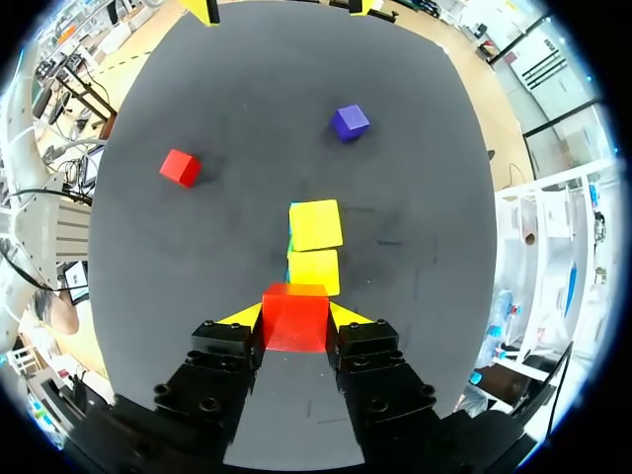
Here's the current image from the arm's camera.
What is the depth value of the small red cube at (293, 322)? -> approximately 88mm
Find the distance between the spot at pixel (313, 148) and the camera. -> approximately 228mm
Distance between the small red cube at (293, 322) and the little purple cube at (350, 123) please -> approximately 205mm
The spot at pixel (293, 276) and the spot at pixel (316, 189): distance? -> approximately 123mm
